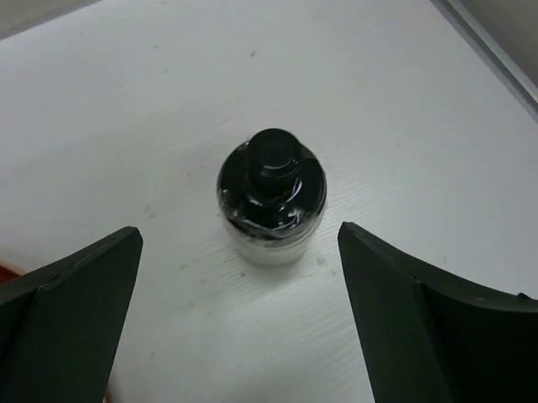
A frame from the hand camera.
Operator: How far must the arm move sideways so the gripper is aligned with the black-capped jar (inches)? Answer in a sentence.
Robot: I'd say 0.6 inches to the right.
Operator: Estimate the left/right move needed to align the gripper with the black cap. [inches] Tell me briefly.
Robot: 0.6 inches to the right, roughly.
Operator: depth from camera for the black cap
[inches] Tell me briefly.
Robot: Maybe 6.1 inches.
